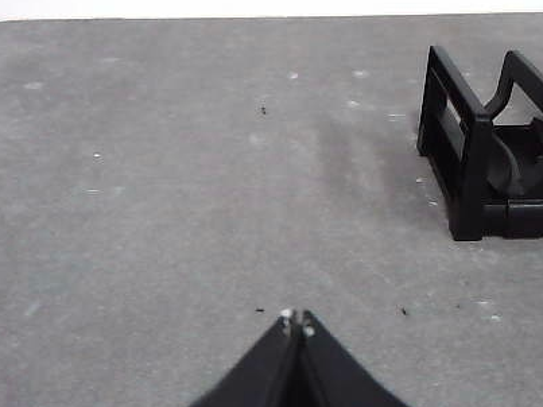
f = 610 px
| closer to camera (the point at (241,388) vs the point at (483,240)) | the point at (241,388) |
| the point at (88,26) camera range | 72 centimetres |
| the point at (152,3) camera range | 74 centimetres |
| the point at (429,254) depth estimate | 34 centimetres |
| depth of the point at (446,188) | 39 centimetres |
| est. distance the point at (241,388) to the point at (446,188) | 32 centimetres |
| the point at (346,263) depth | 34 centimetres |
